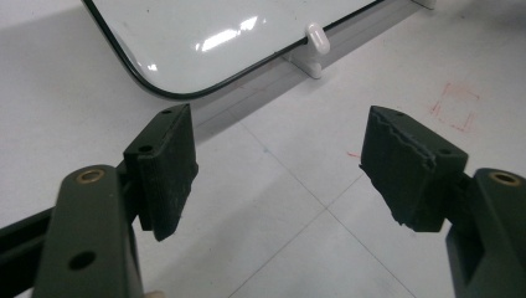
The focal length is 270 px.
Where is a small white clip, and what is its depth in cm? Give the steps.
Position in the image: (304, 56)
Opposite edges: (300, 69), (324, 34)
Apparent size = sqrt((324 - 300)^2 + (69 - 34)^2) = 42 px
True size: about 3.3 cm
Distance = focal length * true size / apparent size = 270 * 3.3 / 42 = 21.2 cm
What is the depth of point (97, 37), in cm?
22.3
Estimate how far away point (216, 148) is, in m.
0.170
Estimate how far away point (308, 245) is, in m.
0.140
